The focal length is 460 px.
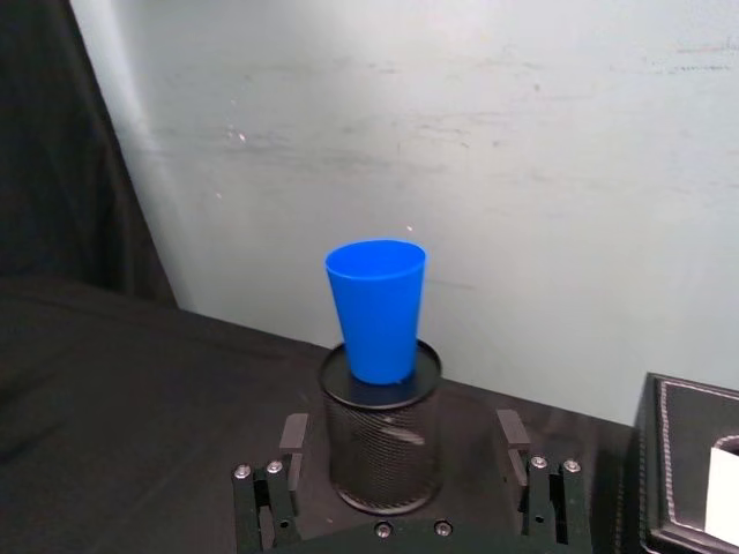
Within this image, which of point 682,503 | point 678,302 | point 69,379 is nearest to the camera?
point 682,503

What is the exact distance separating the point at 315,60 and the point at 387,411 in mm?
597

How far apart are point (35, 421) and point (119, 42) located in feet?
2.42

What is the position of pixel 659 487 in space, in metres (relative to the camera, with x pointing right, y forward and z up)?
(0.139, 0.215, -0.101)

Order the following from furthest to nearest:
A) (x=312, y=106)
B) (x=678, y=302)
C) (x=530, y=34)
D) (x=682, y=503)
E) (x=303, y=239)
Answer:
(x=303, y=239) → (x=312, y=106) → (x=678, y=302) → (x=530, y=34) → (x=682, y=503)

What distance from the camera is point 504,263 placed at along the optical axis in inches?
27.31

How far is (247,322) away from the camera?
3.377 feet

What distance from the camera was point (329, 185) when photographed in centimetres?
77.6

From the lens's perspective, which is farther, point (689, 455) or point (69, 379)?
point (69, 379)

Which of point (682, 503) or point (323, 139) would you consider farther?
point (323, 139)

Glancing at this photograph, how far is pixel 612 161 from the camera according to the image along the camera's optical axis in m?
0.57

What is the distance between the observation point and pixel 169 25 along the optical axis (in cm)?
78.8

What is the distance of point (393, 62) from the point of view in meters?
0.64

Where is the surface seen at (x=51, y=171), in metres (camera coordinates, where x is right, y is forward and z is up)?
(-0.550, 0.780, 0.184)

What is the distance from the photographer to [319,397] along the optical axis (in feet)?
1.42

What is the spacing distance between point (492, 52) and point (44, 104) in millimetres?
726

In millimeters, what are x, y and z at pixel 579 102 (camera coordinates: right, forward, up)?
(262, 561, 219)

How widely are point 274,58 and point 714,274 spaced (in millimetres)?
702

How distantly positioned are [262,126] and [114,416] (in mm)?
539

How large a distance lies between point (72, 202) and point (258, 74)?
411 millimetres

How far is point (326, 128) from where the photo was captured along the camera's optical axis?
0.73 m

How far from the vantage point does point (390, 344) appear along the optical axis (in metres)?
0.28

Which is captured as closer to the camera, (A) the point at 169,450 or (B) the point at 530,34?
(A) the point at 169,450
